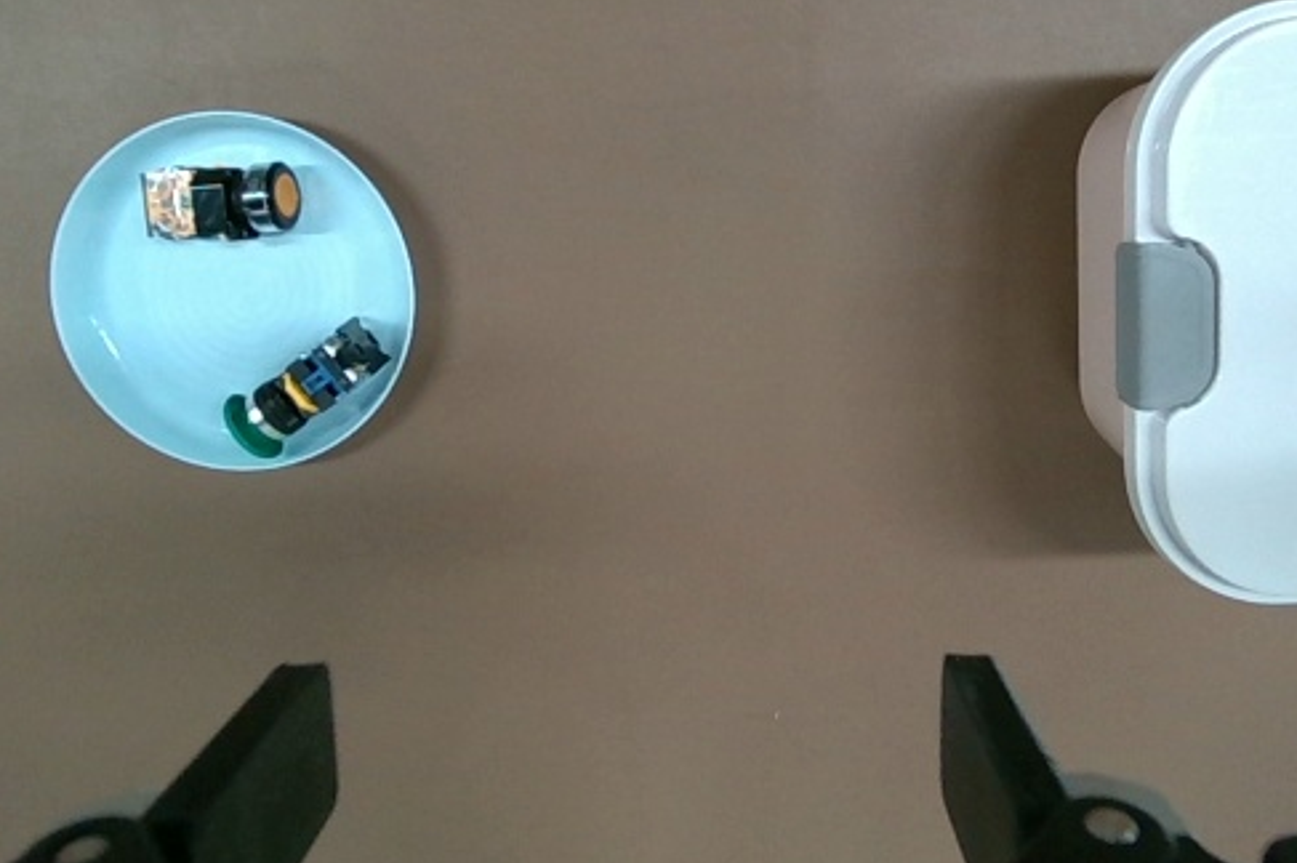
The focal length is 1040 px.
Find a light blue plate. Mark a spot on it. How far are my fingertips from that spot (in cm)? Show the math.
Where the fingertips would meet: pixel (644, 679), depth ≈ 16.4 cm
Light blue plate: pixel (171, 328), depth ≈ 54.1 cm
Forward = object depth − fingertip depth = 54.1 − 16.4 = 37.7 cm
Right of the fingertips ≈ -27.2 cm
Down from the fingertips ≈ -4.1 cm
Straight-line distance = √(forward² + right² + down²) = √(37.7² + (-27.2)² + (-4.1)²) = 46.7 cm
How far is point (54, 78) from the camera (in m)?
0.53
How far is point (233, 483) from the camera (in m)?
0.56
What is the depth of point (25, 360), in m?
0.55
